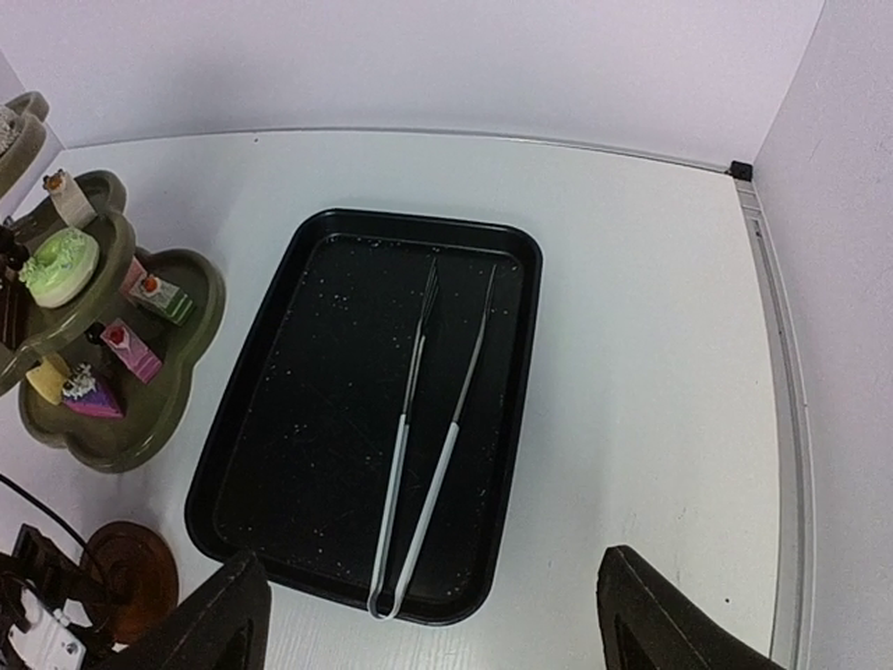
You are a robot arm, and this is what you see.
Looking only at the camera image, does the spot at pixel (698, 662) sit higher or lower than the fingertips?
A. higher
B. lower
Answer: B.
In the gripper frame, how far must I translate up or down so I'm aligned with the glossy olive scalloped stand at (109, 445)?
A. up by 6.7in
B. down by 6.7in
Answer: B.
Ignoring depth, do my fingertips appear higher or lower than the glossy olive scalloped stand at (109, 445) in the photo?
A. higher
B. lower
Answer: B.
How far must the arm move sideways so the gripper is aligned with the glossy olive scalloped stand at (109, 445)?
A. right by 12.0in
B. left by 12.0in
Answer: B.
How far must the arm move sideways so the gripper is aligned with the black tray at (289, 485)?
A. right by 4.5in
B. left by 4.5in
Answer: B.
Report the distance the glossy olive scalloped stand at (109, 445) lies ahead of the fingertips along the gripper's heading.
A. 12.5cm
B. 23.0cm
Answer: B.
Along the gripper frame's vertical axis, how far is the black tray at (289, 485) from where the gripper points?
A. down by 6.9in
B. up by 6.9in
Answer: A.
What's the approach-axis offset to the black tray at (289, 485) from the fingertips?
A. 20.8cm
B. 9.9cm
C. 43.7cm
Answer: A.
